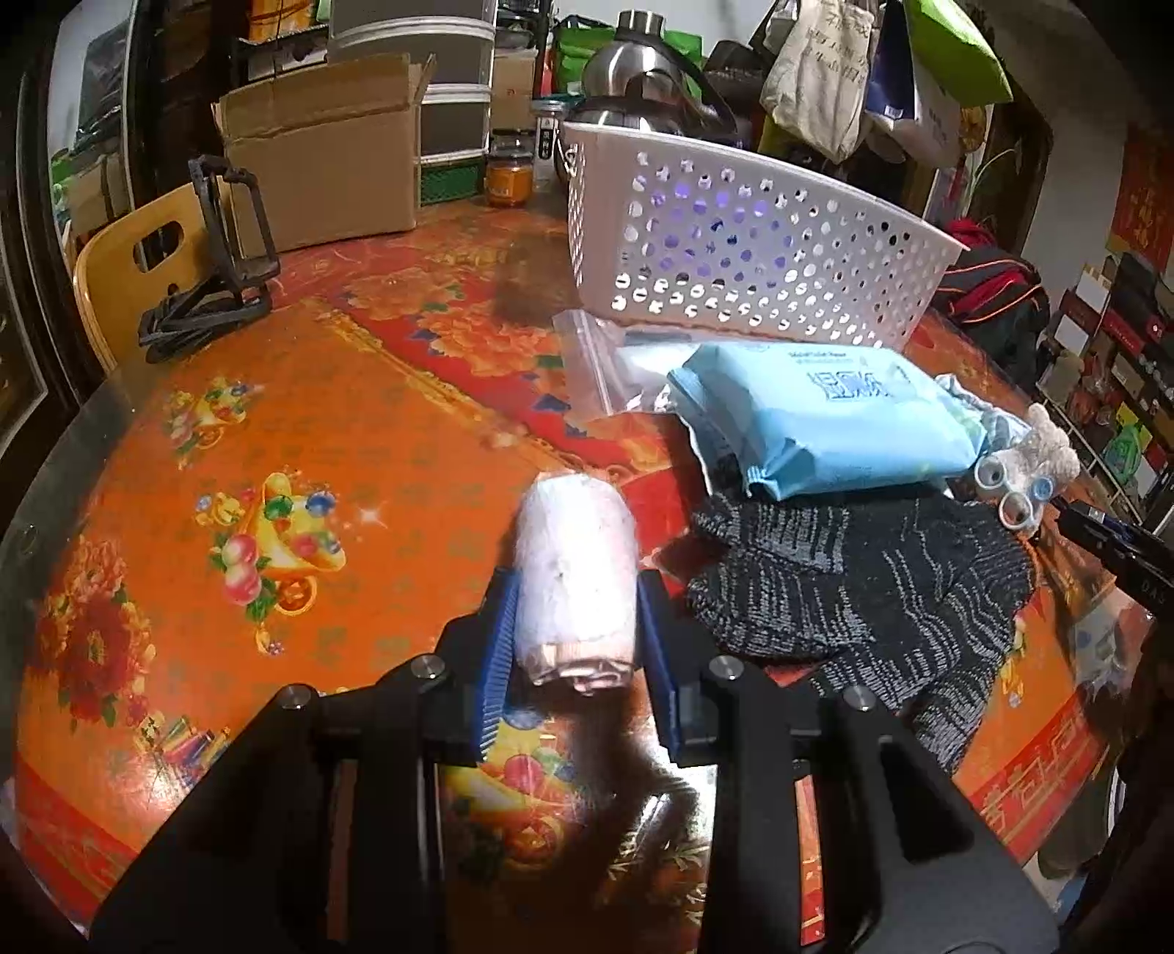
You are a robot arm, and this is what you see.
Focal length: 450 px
Query: Grasp planning: width of the pale pink fluffy cloth?
Result: 0.029 m
Query: In terms of depth, which comes first from the camera: the white perforated plastic basket or the pale pink fluffy cloth?
Result: The pale pink fluffy cloth
